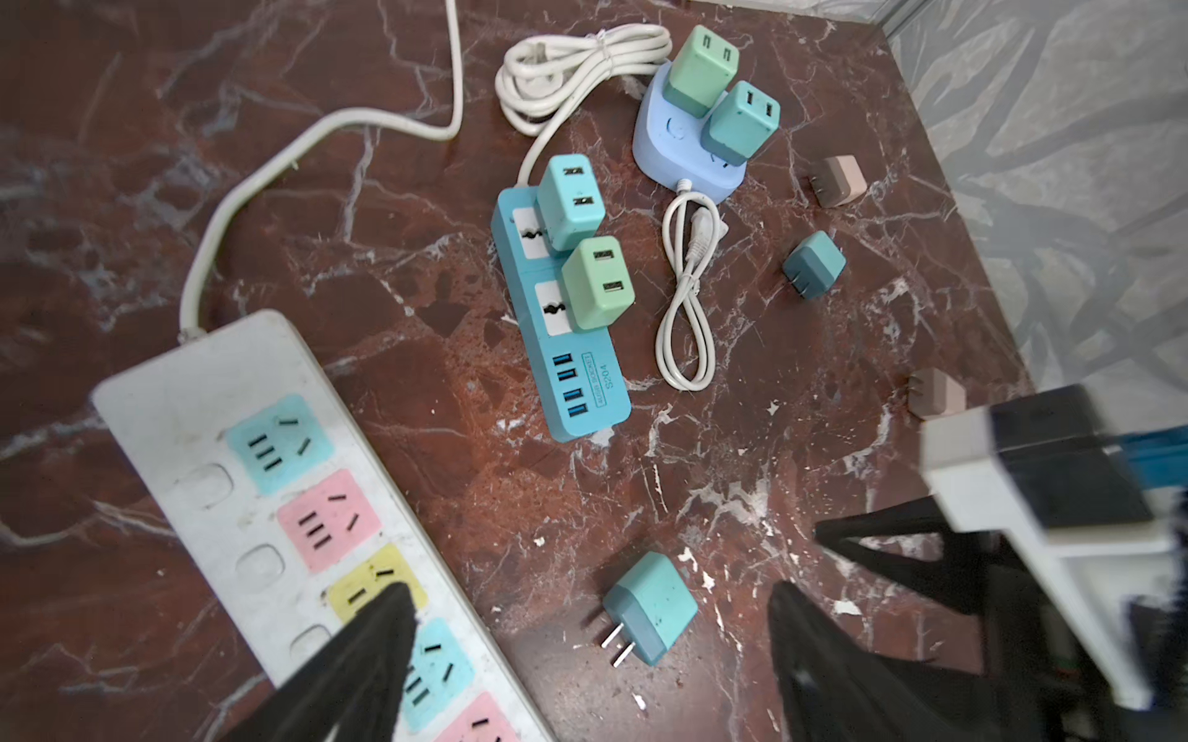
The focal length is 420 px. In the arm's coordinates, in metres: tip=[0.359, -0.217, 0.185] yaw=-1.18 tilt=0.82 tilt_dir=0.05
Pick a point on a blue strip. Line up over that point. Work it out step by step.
Blue strip: pixel (559, 333)
Where the gripper would land: (489, 543)
Gap right in the image ≈ 0.032 m
Gap up in the image ≈ 0.119 m
Image right, in the arm's axes = (cos(yaw), sin(yaw)) = (cos(-1.18), sin(-1.18)) = (0.381, -0.925)
Image up, in the arm's axes = (-sin(yaw), cos(yaw)) = (0.925, 0.381)
Move = gap right × image right + gap up × image up = 0.032 × (0.381, -0.925) + 0.119 × (0.925, 0.381) = (0.122, 0.016) m
Target = tip + move = (0.359, -0.217) + (0.122, 0.016) = (0.481, -0.201) m
Length of the move = √(0.122² + 0.016²) = 0.123 m
Lined up before the move (within 0.02 m)? 0.123 ≥ 0.02, so no
